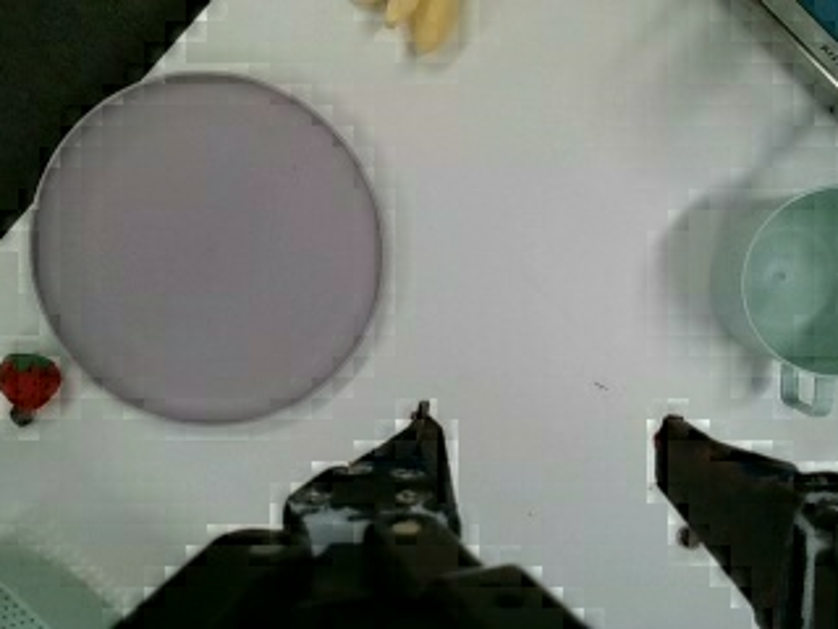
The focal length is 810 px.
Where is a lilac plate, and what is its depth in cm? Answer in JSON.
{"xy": [208, 245], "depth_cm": 51.3}
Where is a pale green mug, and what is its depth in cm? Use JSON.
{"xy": [834, 279], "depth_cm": 52.7}
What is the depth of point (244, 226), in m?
0.515
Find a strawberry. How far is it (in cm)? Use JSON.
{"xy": [27, 383], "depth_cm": 51.9}
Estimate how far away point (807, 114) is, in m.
0.541
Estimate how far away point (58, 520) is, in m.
0.522
